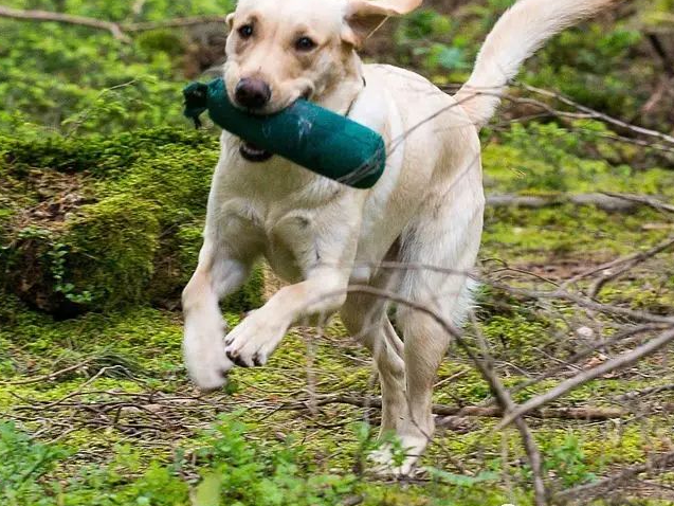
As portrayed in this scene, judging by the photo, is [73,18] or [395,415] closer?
[395,415]

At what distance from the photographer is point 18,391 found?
576cm

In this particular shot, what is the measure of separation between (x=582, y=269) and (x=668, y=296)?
981 mm

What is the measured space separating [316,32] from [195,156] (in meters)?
2.49

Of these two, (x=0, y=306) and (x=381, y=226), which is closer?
(x=381, y=226)

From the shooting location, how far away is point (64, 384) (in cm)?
593

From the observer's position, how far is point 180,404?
566cm

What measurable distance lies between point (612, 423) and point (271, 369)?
1748 mm

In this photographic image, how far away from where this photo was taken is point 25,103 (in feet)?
29.9

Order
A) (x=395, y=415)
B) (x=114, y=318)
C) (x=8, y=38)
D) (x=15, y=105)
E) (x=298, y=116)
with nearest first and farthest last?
(x=298, y=116), (x=395, y=415), (x=114, y=318), (x=15, y=105), (x=8, y=38)

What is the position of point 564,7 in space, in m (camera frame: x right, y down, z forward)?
(1.01, -1.09, 5.84)

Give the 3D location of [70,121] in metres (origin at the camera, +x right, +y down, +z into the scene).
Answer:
(-1.49, -0.74, 7.27)

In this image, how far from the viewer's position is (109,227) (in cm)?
653

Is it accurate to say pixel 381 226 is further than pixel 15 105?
No

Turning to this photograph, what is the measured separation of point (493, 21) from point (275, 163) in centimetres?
764

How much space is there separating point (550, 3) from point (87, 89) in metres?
4.39

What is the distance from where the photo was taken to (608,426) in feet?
17.8

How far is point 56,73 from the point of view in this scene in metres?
10.5

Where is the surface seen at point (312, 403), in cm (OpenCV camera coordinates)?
(-7, 45, 389)

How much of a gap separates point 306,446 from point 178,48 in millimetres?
6876

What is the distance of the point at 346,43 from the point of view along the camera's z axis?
16.0 ft

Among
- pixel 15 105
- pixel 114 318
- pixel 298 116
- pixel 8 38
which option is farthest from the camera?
pixel 8 38

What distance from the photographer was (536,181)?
9586 millimetres
